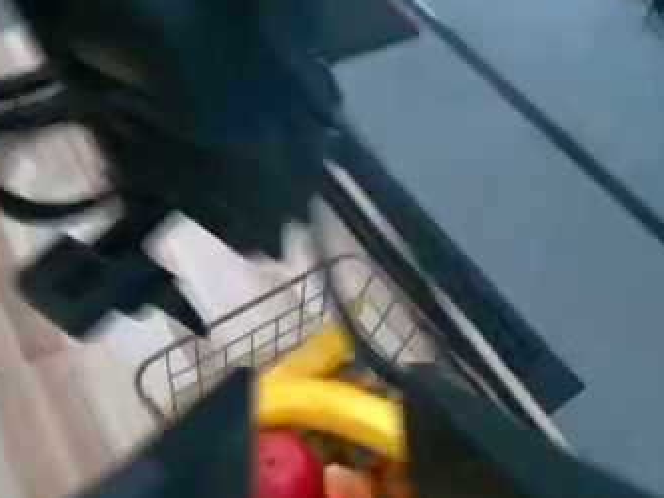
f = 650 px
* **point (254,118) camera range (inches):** 9
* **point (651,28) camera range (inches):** 114
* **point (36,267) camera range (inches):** 11
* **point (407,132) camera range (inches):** 87
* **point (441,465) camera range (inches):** 3
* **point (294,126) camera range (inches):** 9
